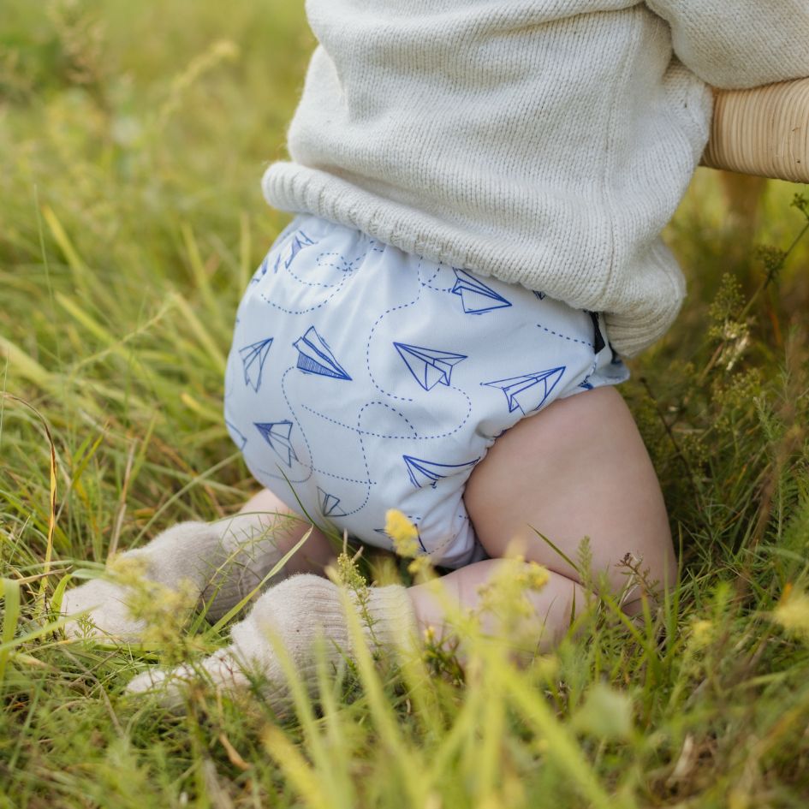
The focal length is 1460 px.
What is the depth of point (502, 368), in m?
0.720
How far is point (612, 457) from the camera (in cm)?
73.6
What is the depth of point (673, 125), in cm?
75.5
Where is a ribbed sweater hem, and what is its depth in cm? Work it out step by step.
Pixel: (464, 248)
Edges: (262, 180), (673, 320)
Span in the image = sqrt((673 - 262)**2 + (320 - 180)**2) = 434 px
Real span ~ 22.4 cm
Distance = focal length * real span / span in the image = 1460 * 22.4 / 434 = 75.4 cm
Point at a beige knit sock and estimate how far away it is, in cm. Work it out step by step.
Pixel: (296, 635)
Edges: (127, 689), (409, 599)
Span in the image = sqrt((409 - 127)**2 + (689 - 599)**2) = 296 px
Real span ~ 14.2 cm
Distance = focal length * real span / span in the image = 1460 * 14.2 / 296 = 70.0 cm
